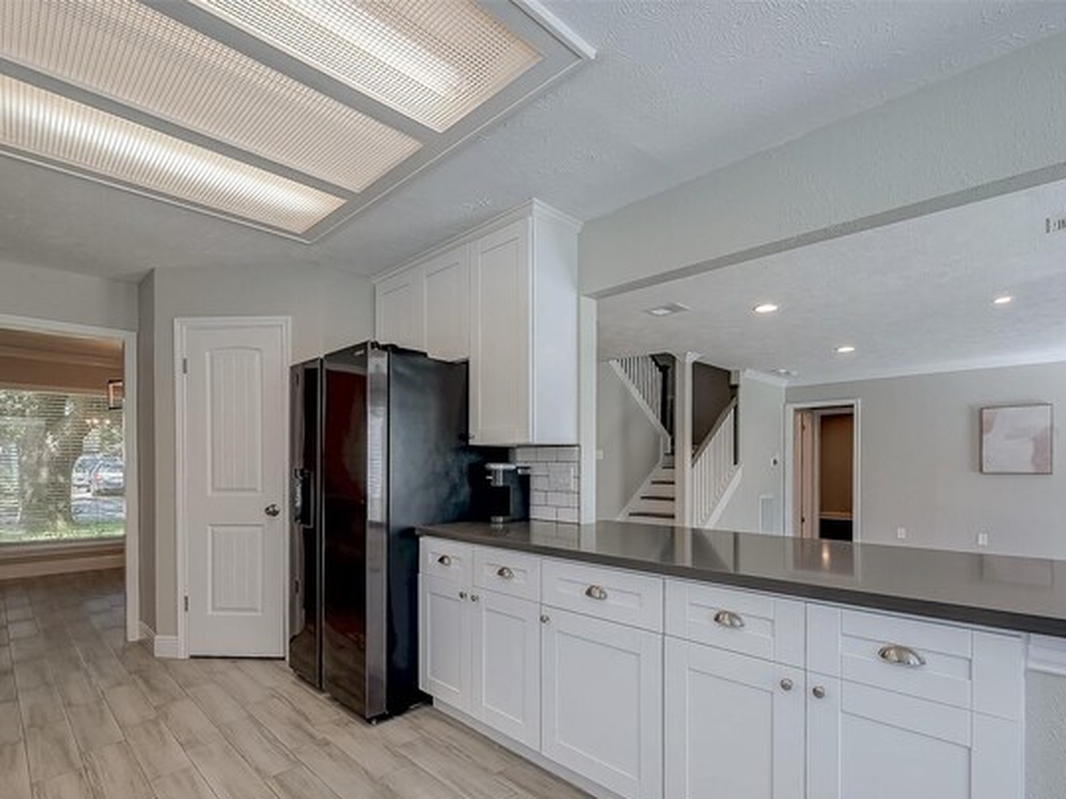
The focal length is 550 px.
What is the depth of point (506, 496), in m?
3.010
